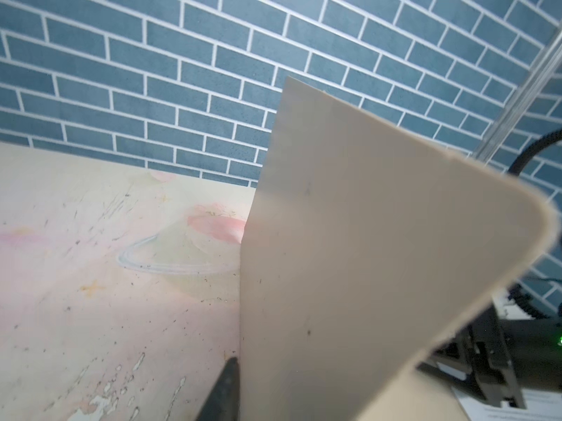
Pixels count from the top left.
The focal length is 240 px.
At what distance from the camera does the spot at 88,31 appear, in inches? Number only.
16.4
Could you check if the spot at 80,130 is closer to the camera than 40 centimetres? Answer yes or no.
No.
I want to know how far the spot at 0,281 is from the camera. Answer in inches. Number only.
9.0
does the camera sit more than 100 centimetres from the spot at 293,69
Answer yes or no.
No.
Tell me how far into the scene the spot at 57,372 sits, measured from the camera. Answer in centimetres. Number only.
18.2
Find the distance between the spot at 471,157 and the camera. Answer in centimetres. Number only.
77.7
